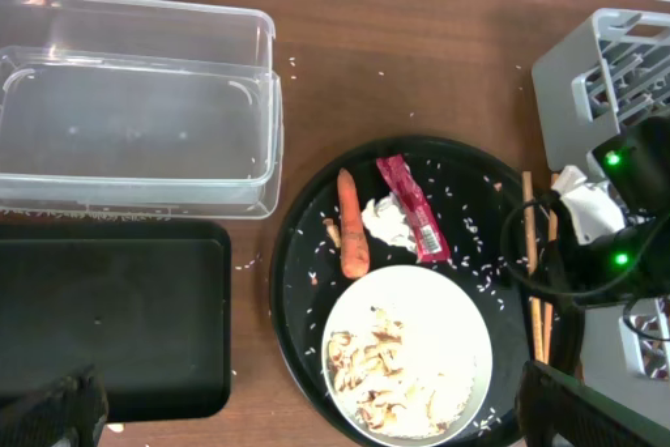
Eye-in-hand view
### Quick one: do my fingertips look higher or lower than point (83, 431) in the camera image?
Higher.

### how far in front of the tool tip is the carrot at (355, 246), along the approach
33.4 centimetres forward.

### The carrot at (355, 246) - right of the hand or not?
Yes

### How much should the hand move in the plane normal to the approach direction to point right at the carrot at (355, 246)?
4.4 centimetres right, then 13.9 centimetres down.

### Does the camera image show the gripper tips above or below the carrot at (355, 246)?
Below.

